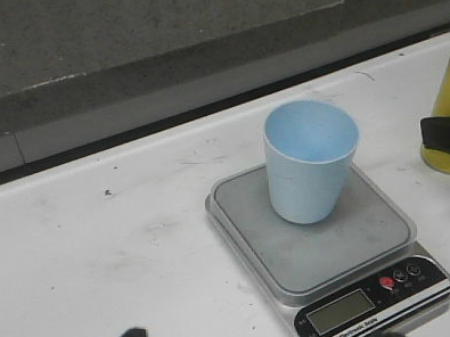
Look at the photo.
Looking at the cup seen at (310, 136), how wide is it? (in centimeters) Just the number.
6.4
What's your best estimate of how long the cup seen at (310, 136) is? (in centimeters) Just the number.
10.0
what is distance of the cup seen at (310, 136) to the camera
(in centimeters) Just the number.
46.8
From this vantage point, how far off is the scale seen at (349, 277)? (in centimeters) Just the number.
45.4
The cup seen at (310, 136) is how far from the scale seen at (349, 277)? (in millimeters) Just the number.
122
